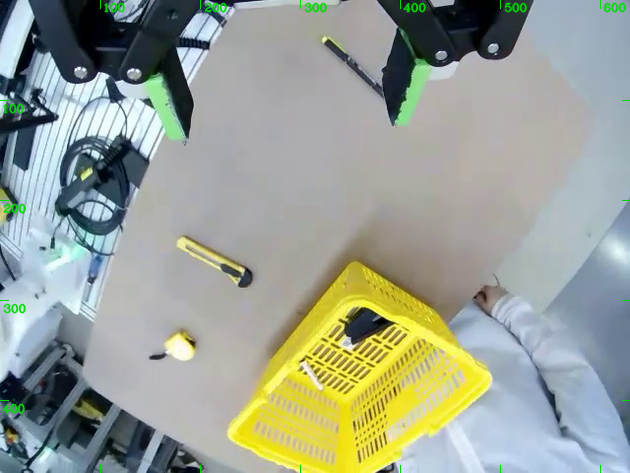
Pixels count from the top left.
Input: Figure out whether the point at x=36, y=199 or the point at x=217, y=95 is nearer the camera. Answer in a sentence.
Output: That's the point at x=217, y=95.
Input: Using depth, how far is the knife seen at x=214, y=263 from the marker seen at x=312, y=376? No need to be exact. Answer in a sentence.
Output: I'd say 287 millimeters.
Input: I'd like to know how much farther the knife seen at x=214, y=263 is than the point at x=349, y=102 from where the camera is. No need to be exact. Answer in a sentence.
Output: The knife seen at x=214, y=263 is farther by 98 millimeters.
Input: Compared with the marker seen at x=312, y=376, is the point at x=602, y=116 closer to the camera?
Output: No
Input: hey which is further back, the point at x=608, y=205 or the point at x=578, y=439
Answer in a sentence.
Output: That would be the point at x=608, y=205.
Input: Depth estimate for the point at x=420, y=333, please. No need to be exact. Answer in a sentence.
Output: Its depth is about 405 millimeters.
